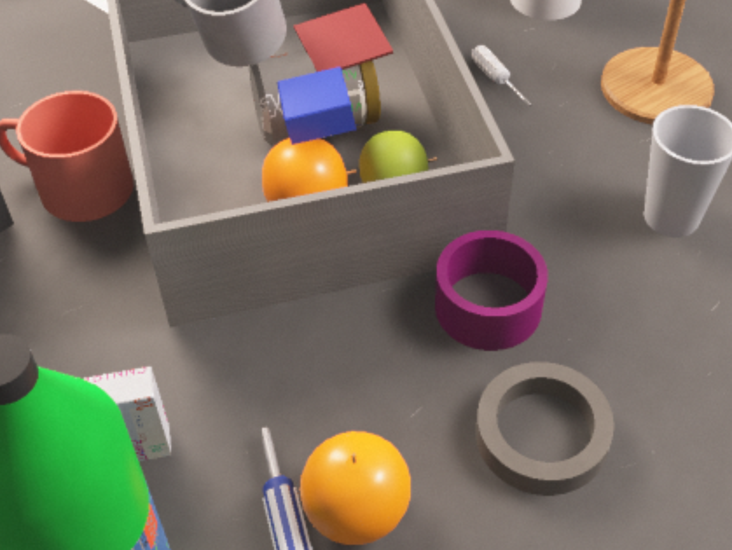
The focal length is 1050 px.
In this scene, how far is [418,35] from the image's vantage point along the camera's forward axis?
1055mm

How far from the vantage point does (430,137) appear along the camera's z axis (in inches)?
41.16

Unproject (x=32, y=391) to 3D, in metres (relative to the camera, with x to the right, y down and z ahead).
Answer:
(-0.160, 0.056, 0.518)

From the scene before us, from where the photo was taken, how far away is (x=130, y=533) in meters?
0.606

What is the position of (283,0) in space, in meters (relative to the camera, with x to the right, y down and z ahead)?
(-0.090, -0.302, 1.155)

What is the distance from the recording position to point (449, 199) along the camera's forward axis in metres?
0.874

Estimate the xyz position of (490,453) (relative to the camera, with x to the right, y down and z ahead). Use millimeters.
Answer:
(94, 135, 800)

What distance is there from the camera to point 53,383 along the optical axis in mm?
538

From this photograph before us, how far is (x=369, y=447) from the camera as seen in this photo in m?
0.748

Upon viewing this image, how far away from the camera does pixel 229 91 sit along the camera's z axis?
43.05 inches

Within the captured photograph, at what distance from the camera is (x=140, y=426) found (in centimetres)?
79.1

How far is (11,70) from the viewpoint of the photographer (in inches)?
44.28
